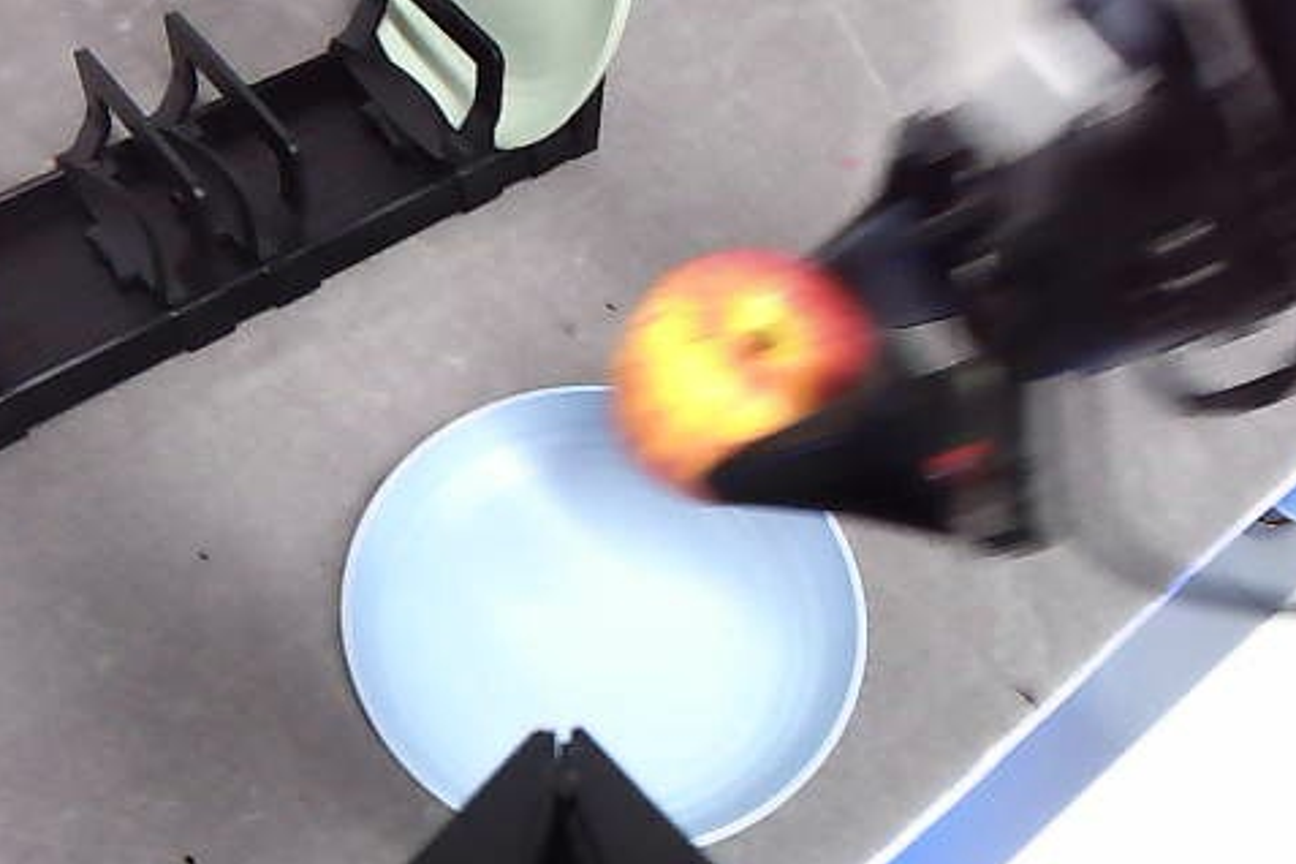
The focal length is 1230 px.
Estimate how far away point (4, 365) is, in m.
0.524
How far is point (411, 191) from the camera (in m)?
0.569
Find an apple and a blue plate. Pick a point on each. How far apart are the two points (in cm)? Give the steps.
Apple: pixel (745, 340), depth ≈ 33.1 cm
Blue plate: pixel (533, 588), depth ≈ 49.0 cm
Offset across the image ≈ 9.6 cm
Depth offset = 49.0 - 33.1 = 15.9 cm
Total distance = sqrt(offset across the image^2 + depth offset^2) = sqrt(9.6^2 + 15.9^2) = 18.6 cm
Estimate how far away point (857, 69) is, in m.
0.657
